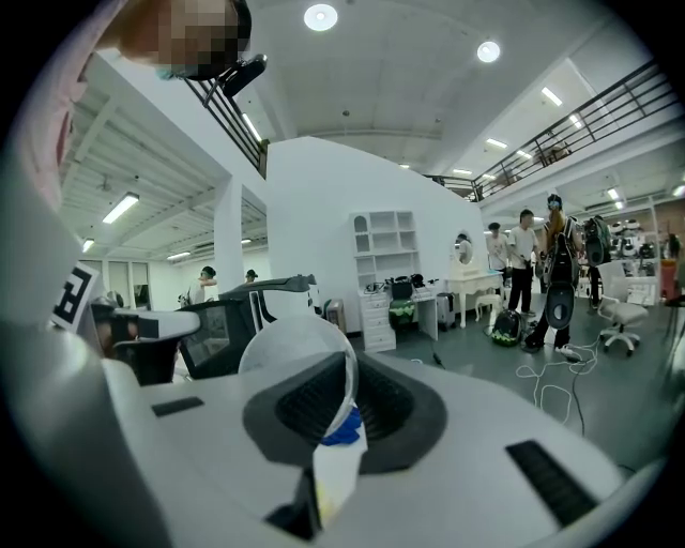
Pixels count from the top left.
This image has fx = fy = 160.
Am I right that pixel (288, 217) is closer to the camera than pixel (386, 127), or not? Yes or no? Yes
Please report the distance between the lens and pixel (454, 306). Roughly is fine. Along the camera's viewing axis, pixel (454, 306) is 213 centimeters out.
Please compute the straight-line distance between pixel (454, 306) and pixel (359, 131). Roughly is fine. A string stretched from pixel (454, 306) to pixel (359, 131) would measure 605 centimeters.
